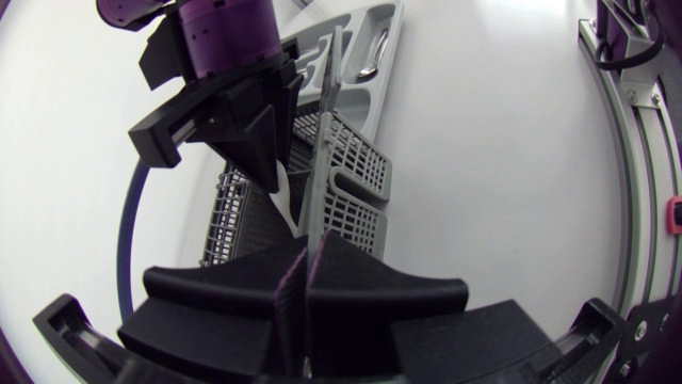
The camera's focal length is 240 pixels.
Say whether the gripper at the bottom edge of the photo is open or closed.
Closed, or nearly so.
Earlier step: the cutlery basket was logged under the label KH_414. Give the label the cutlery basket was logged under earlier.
KH_414
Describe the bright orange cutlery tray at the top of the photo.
The cutlery tray at the top isn't orange; it is light grey.
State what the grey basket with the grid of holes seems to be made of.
It seems to be made of plastic.
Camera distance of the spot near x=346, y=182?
19.0 centimetres.
